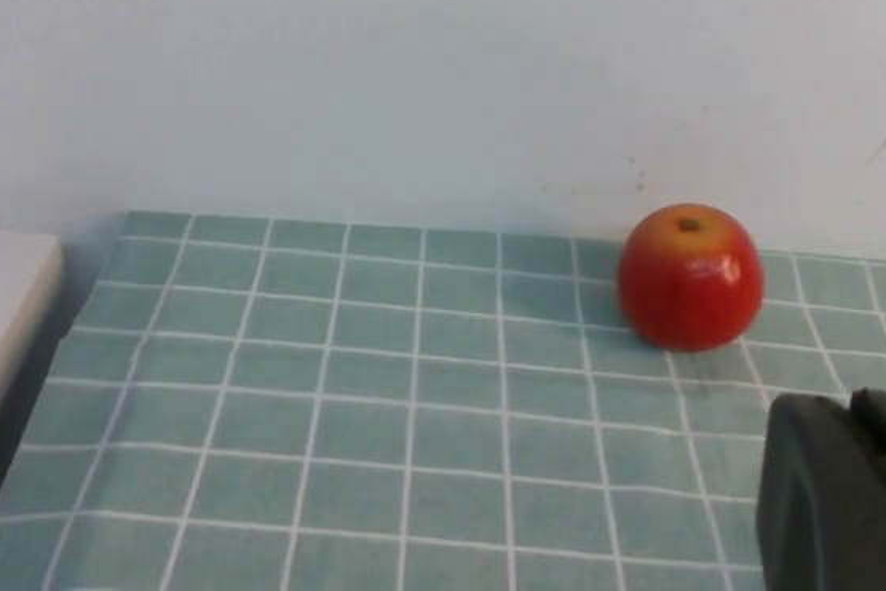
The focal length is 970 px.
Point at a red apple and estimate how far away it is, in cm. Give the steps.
Position in the image: (690, 277)
Endpoints: (691, 205), (691, 352)
Span in the image = 352 - 205 = 147 px
Real span: about 7.9 cm
Distance from the camera = focal length * real span / span in the image = 970 * 7.9 / 147 = 52.1 cm
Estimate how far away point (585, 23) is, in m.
0.539
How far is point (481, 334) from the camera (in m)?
0.533
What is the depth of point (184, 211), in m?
0.595
